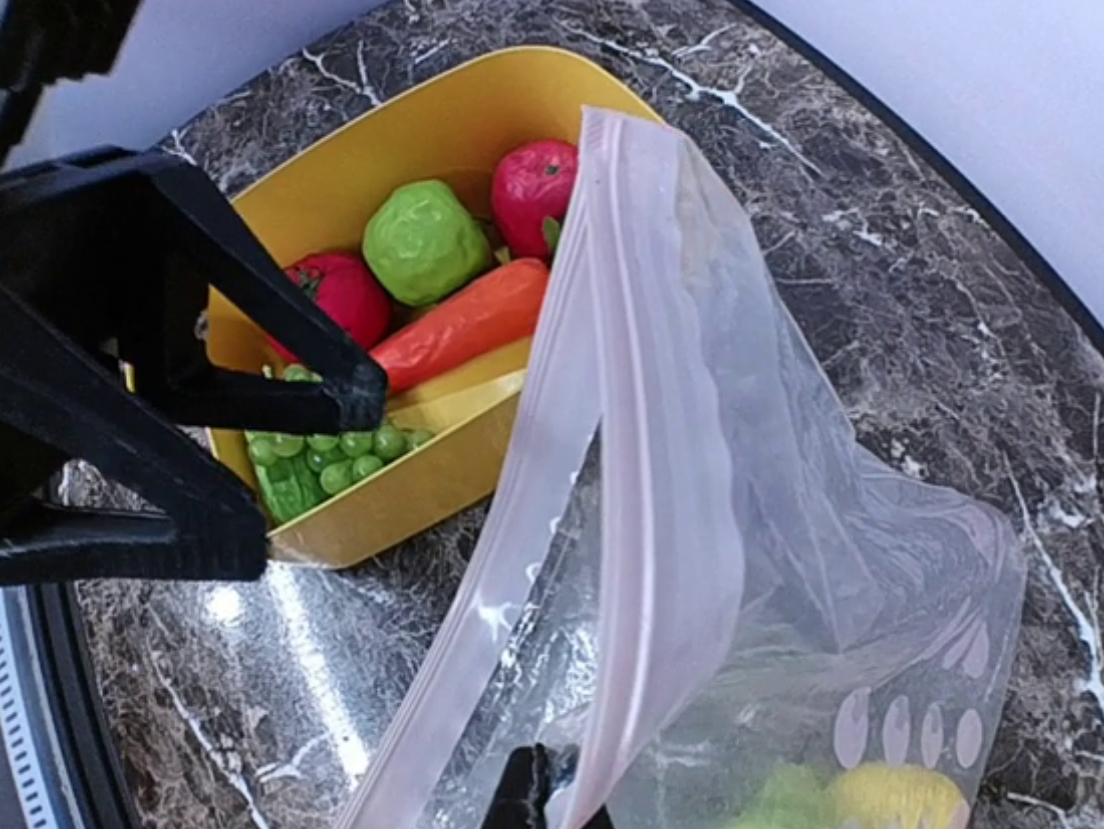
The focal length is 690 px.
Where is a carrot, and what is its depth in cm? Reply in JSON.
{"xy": [494, 312], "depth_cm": 38.6}
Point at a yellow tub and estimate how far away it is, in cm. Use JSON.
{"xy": [450, 127], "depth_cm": 39.6}
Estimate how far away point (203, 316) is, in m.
0.157
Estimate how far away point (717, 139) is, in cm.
46.0
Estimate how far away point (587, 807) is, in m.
0.074
